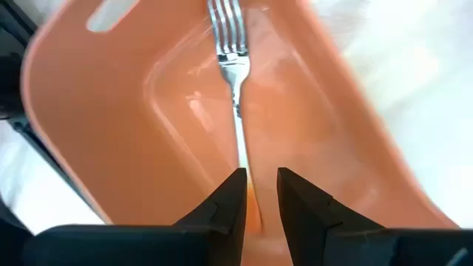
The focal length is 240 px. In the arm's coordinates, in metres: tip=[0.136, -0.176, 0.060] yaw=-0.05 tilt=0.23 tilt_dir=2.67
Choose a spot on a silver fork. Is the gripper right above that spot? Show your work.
Silver fork: at (227, 19)
Spot straight below the gripper: (272, 138)
Error right in the picture ≈ -0.032 m
Error up in the picture ≈ 0.080 m
Picture right, in the arm's axes = (cos(yaw), sin(yaw)) = (cos(-0.05), sin(-0.05)) = (0.999, -0.050)
Picture up, in the arm's axes = (-sin(yaw), cos(yaw)) = (0.050, 0.999)
Move = error right × picture right + error up × picture up = -0.032 × (0.999, -0.050) + 0.080 × (0.050, 0.999) = (-0.028, 0.082) m
Target = tip + move = (0.136, -0.176) + (-0.028, 0.082) = (0.108, -0.094) m
Distance to move = √((-0.028)² + 0.082²) = 0.087 m
Lined up (within 0.02 m)? 0.087 ≥ 0.02, so no
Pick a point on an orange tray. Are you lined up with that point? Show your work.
Orange tray: at (127, 98)
Spot straight below the gripper: (272, 138)
Error right in the picture ≈ -0.105 m
Error up in the picture ≈ 0.029 m
Picture right, in the arm's axes = (cos(yaw), sin(yaw)) = (cos(-0.05), sin(-0.05)) = (0.999, -0.050)
Picture up, in the arm's axes = (-sin(yaw), cos(yaw)) = (0.050, 0.999)
Move = error right × picture right + error up × picture up = -0.105 × (0.999, -0.050) + 0.029 × (0.050, 0.999) = (-0.103, 0.034) m
Target = tip + move = (0.136, -0.176) + (-0.103, 0.034) = (0.033, -0.142) m
Distance to move = √((-0.103)² + 0.034²) = 0.108 m
Lined up (within 0.02 m)? 0.108 ≥ 0.02, so no
